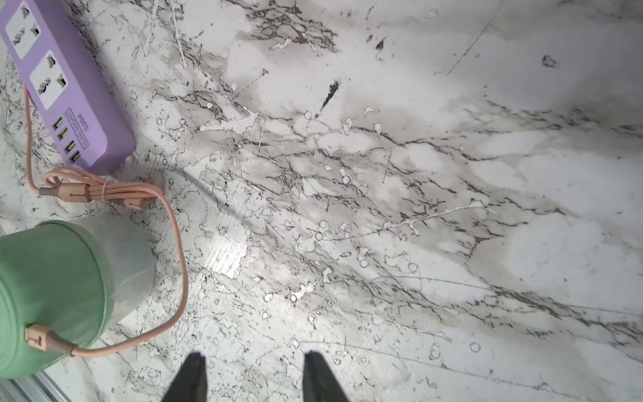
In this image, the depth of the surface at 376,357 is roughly 24.9 cm.
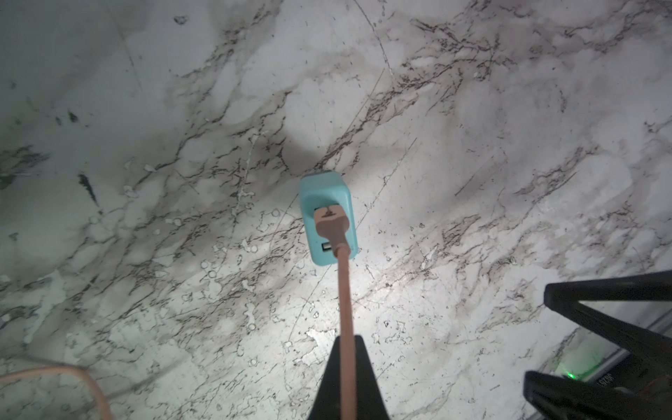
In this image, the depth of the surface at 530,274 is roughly 21.9 cm.
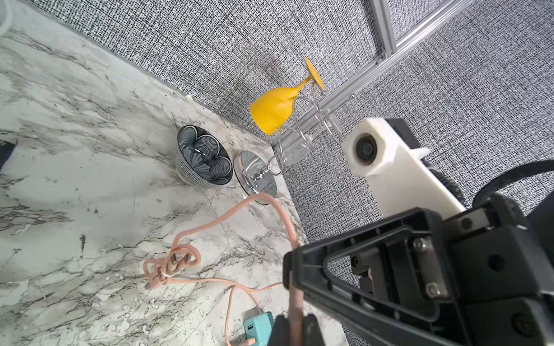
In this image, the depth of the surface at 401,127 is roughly 16.0 cm.
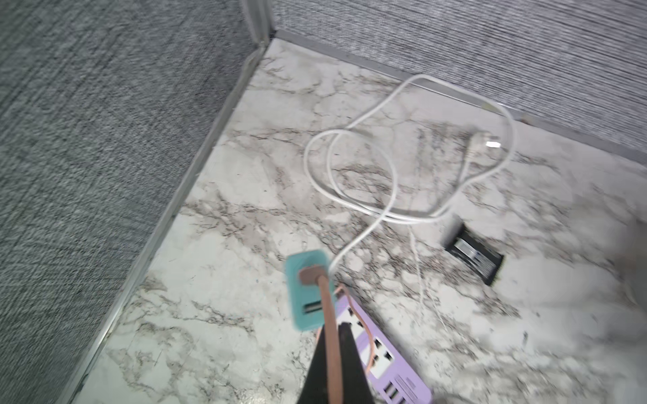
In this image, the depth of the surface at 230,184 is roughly 36.8 cm.
